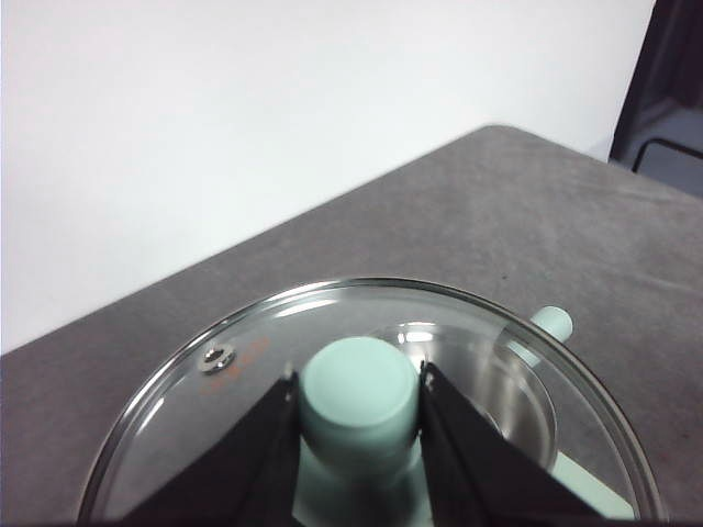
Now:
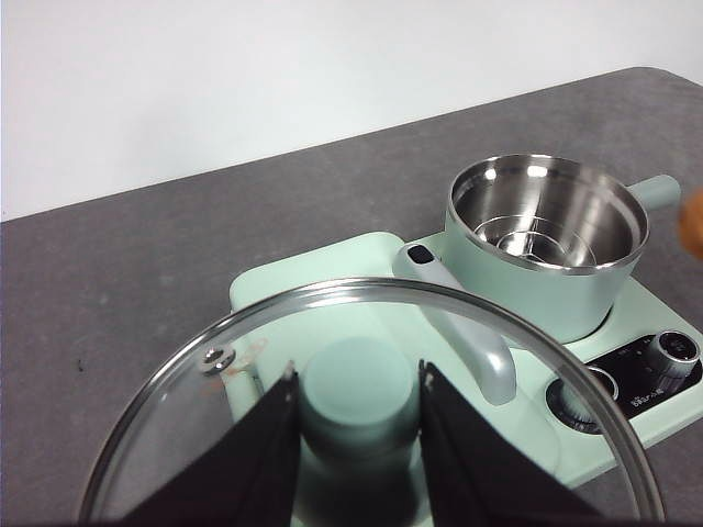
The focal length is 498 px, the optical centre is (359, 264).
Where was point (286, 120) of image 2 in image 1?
[110, 264]
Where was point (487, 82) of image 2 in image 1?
[343, 171]
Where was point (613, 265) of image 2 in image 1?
hidden
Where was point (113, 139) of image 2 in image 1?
out of view
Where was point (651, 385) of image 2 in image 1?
out of view
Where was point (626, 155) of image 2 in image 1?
[498, 237]
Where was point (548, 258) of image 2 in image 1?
hidden
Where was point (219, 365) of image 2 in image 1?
moved
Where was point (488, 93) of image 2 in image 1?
[347, 181]
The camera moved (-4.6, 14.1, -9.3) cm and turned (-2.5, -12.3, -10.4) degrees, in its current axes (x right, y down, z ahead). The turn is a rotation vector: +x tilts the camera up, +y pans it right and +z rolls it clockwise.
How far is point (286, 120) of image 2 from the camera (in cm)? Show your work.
Same point in image 1: (110, 264)
Lens distortion: small
Without the rotation = (110, 264) rotated by (2.5, 12.3, 10.4) degrees = (237, 211)
Parallax in y = 211 - 120 = 91 px
Pixels from centre = 211 - 264 = -53 px
Depth = (focal length × move down - pixels from centre × move ahead) / parallax = (498 × 14.1 - (-53) × (-9.3)) / 91 = (7021.8 - 492.9) / 91 = 6528.9 / 91 = 71.7 cm
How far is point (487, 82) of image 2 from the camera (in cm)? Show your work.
Same point in image 1: (343, 171)
Lens distortion: small
Without the rotation = (343, 171) rotated by (2.5, 12.3, 10.4) degrees = (470, 155)
Parallax in y = 155 - 82 = 73 px
Pixels from centre = 155 - 264 = -109 px
Depth = (focal length × move down - pixels from centre × move ahead) / parallax = (498 × 14.1 - (-109) × (-9.3)) / 73 = (7021.8 - 1013.7) / 73 = 6008.1 / 73 = 82.3 cm
